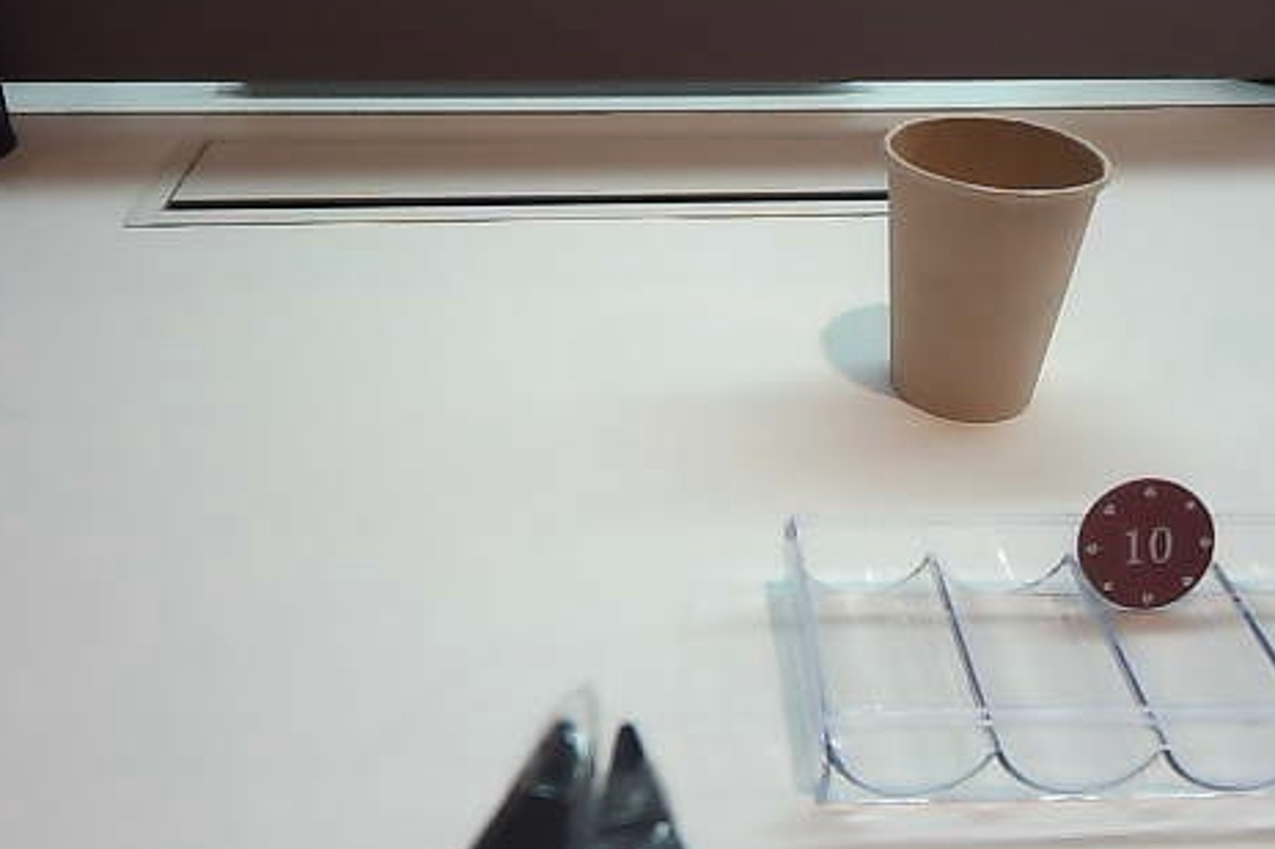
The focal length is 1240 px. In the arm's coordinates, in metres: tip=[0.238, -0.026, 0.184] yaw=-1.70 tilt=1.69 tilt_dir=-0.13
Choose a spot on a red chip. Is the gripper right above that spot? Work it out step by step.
Red chip: at (1147, 531)
Where the gripper would land: below the image
Offset right in the image ≈ 0.128 m
Offset up in the image ≈ 0.220 m
Image right, in the arm's axes = (cos(yaw), sin(yaw)) = (cos(-1.70), sin(-1.70)) = (-0.129, -0.992)
Image up, in the arm's axes = (-sin(yaw), cos(yaw)) = (0.992, -0.129)
Move = offset right · image right + offset up · image up = 0.128 · (-0.129, -0.992) + 0.220 · (0.992, -0.129) = (0.202, -0.155) m
New position = tip + move = (0.238, -0.026) + (0.202, -0.155) = (0.440, -0.181) m
Distance to move = √(0.202² + (-0.155)²) = 0.255 m
Lined up (within 0.02 m)? 0.255 ≥ 0.02, so no
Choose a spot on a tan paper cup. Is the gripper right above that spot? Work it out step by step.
Tan paper cup: at (965, 300)
Where the gripper would land: below the image
Offset right in the image ≈ 0.093 m
Offset up in the image ≈ 0.315 m
Image right, in the arm's axes = (cos(yaw), sin(yaw)) = (cos(-1.70), sin(-1.70)) = (-0.129, -0.992)
Image up, in the arm's axes = (-sin(yaw), cos(yaw)) = (0.992, -0.129)
Move = offset right · image right + offset up · image up = 0.093 · (-0.129, -0.992) + 0.315 · (0.992, -0.129) = (0.300, -0.133) m
New position = tip + move = (0.238, -0.026) + (0.300, -0.133) = (0.538, -0.159) m
Distance to move = √(0.300² + (-0.133)²) = 0.328 m
Lined up (within 0.02 m)? 0.328 ≥ 0.02, so no
